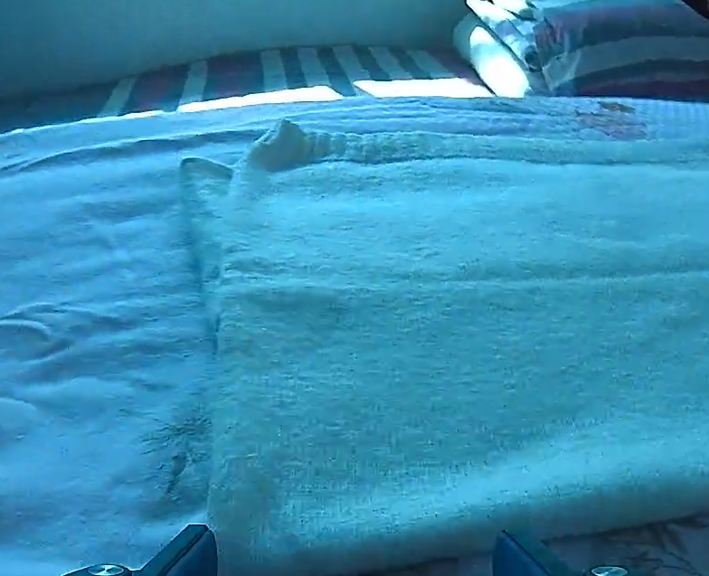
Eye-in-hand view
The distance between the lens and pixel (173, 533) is 18 centimeters.
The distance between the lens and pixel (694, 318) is 25 centimeters.
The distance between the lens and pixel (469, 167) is 37 centimeters.
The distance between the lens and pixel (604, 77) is 127 centimeters.
